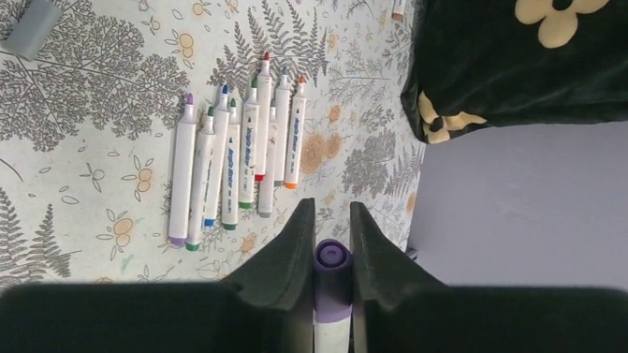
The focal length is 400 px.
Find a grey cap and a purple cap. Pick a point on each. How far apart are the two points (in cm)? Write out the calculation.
Grey cap: at (32, 30), depth ≈ 19.2 cm
Purple cap: at (332, 259), depth ≈ 11.8 cm
Difference across the image ≈ 17.3 cm
Depth difference = 19.2 − 11.8 = 7.4 cm
Straight-line distance = √(difference across the image² + depth difference²) = √(17.3² + 7.4²) = 18.8 cm
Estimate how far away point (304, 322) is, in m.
0.082
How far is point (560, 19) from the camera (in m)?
0.490
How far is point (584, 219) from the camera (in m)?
0.684
